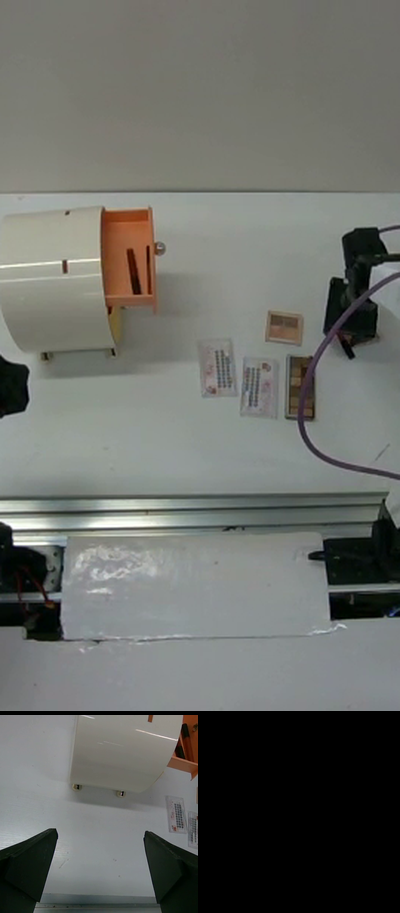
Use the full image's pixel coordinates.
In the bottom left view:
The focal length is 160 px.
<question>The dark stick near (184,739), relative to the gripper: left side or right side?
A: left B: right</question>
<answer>B</answer>
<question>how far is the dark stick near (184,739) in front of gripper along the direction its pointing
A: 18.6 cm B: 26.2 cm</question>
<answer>B</answer>
